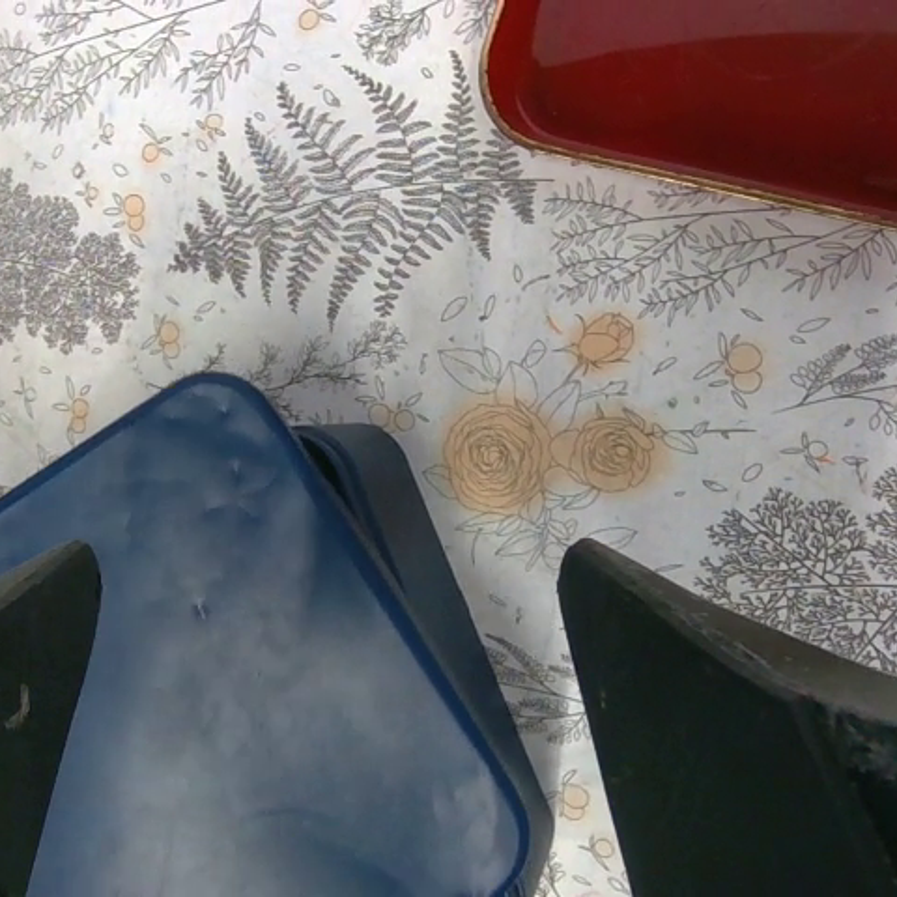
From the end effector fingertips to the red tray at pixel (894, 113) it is 23 centimetres.
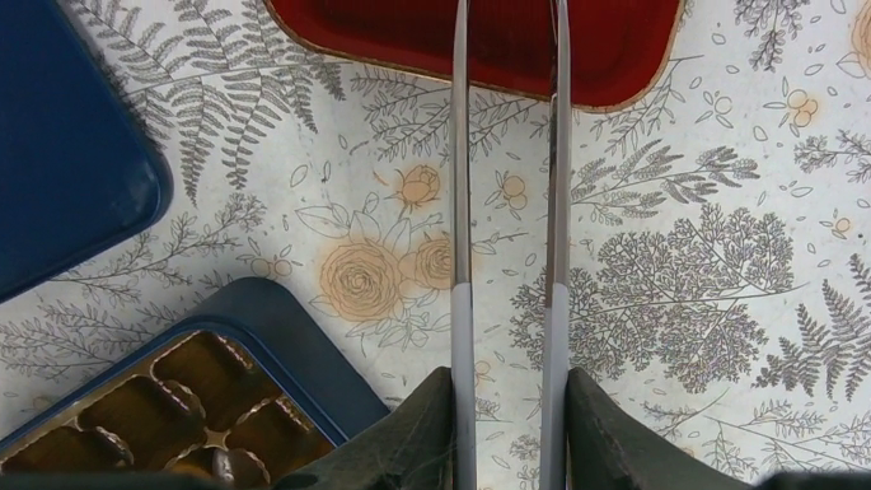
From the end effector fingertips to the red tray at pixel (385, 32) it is 17 centimetres.
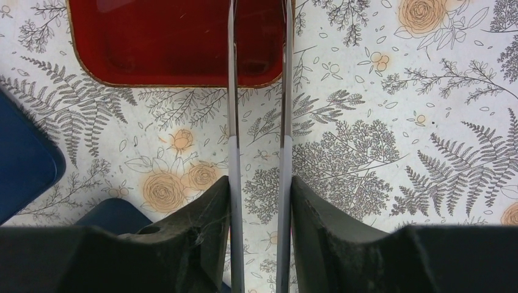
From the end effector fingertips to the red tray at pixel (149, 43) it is 16 centimetres.
